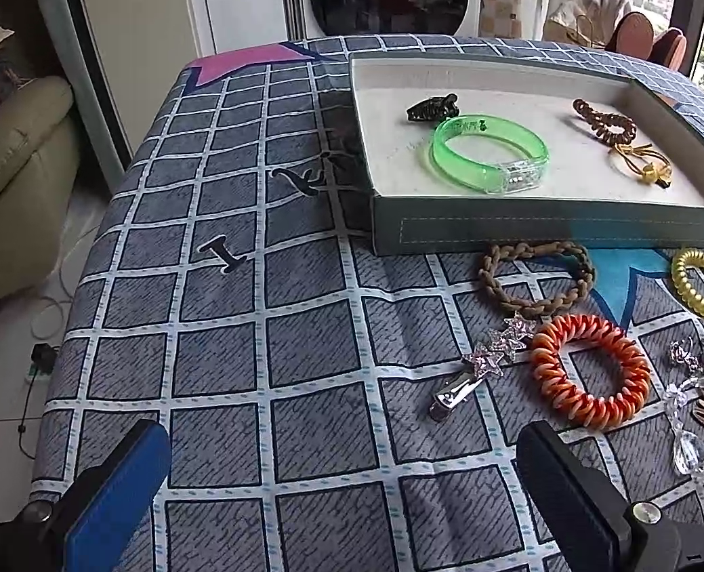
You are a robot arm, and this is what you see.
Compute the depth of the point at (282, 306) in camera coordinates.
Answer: 18.5 cm
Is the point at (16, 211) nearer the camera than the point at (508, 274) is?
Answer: no
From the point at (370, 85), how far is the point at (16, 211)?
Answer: 79.4 cm
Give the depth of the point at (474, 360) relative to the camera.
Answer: 15.4 cm
